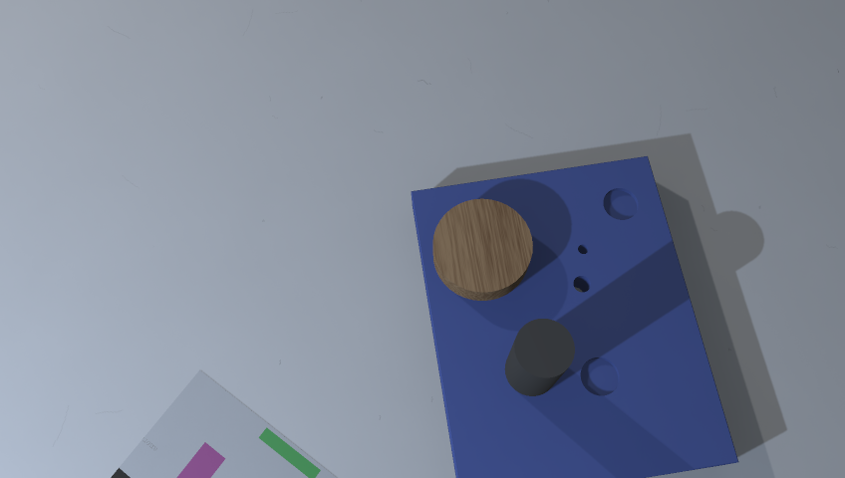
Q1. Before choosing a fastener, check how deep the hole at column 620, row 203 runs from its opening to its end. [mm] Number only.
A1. 3

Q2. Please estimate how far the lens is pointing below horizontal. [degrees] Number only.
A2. 69

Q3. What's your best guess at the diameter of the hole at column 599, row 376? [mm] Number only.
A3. 20

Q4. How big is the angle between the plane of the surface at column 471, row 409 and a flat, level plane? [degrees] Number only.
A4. 0

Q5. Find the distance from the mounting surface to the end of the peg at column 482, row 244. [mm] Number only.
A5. 16

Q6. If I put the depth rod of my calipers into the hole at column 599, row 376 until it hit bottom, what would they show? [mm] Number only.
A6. 3

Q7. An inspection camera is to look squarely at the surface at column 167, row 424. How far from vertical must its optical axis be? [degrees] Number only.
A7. 0

